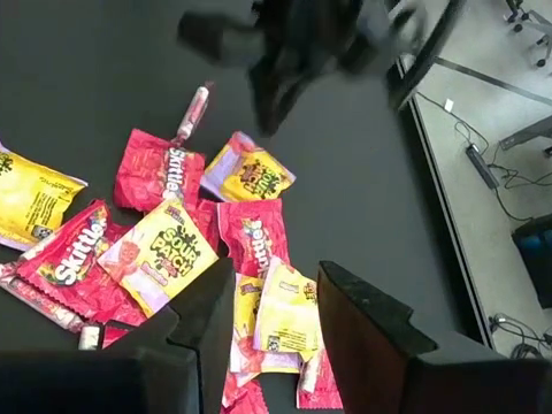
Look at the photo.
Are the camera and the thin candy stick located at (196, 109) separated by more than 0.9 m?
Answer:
no
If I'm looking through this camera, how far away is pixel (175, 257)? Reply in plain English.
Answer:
Somewhere near 0.290 m.
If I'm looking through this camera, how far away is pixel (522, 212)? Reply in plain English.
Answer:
Looks like 2.403 m.
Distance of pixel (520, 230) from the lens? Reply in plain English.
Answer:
About 2.256 m from the camera.
